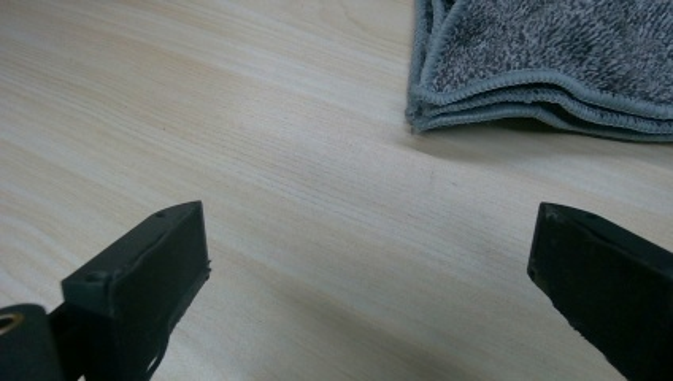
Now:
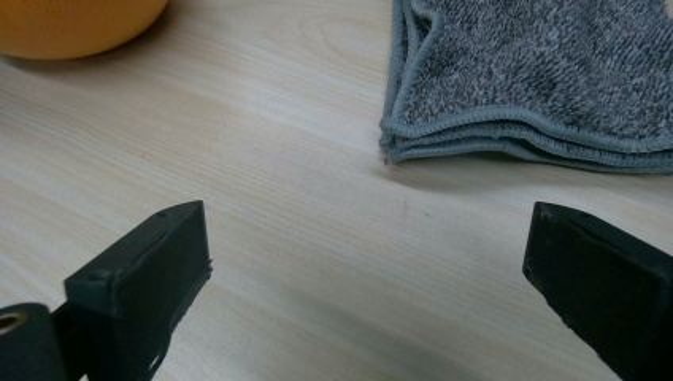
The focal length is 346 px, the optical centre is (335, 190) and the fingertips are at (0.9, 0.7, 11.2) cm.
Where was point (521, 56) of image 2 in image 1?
[555, 19]
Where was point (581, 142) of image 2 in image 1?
[616, 108]
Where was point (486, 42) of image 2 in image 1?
[514, 10]
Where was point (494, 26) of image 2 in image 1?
out of view
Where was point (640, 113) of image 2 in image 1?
out of view
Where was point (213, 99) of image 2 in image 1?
[234, 72]
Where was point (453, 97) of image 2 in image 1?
[483, 63]
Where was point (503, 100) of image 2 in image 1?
[537, 64]
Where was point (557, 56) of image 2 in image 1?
[593, 19]
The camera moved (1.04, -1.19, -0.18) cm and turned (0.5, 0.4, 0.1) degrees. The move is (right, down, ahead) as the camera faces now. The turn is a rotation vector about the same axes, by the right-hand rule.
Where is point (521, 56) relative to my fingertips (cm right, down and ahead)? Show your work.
Same point in image 1: (555, 19)
Lens distortion: small
With the camera's turn undone = (555, 19) rotated by (-0.5, -0.4, -0.1) degrees = (550, 23)
Parallax in y = 23 - 56 = -33 px
Pixels from centre = 23 - 190 = -167 px
Depth = (focal length * move down - pixels from centre * move ahead) / parallax = (346 * (-1.19) - (-167) * (-0.18)) / (-33) = (-411.74 - 30.06) / (-33) = -441.8 / (-33) = 13.4 cm
Right of the camera = (x - centre x) * depth / focal length = (521 - 335) * 13.4 / 346 = 7.2 cm
Down from the camera = (y - centre y) * depth / focal length = (56 - 190) * 13.4 / 346 = -5.2 cm
From the fingertips = (right, down, depth) - fingertips = (7.2, -5.2, 13.4) - (0.9, 0.7, 11.2) = (6.3, -5.9, 2.2) cm
Between the fingers? no
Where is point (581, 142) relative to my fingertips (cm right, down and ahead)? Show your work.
Same point in image 1: (616, 108)
Lens distortion: small
With the camera's turn undone = (616, 108) rotated by (-0.5, -0.4, -0.1) degrees = (611, 111)
Parallax in y = 111 - 142 = -31 px
Pixels from centre = 111 - 190 = -79 px
Depth = (focal length * move down - pixels from centre * move ahead) / parallax = (346 * (-1.19) - (-79) * (-0.18)) / (-31) = (-411.74 - 14.22) / (-31) = -425.96 / (-31) = 13.7 cm
Right of the camera = (x - centre x) * depth / focal length = (581 - 335) * 13.7 / 346 = 9.7 cm
Down from the camera = (y - centre y) * depth / focal length = (142 - 190) * 13.7 / 346 = -1.9 cm
From the fingertips = (right, down, depth) - fingertips = (9.7, -1.9, 13.7) - (0.9, 0.7, 11.2) = (8.8, -2.6, 2.5) cm
Between the fingers? no
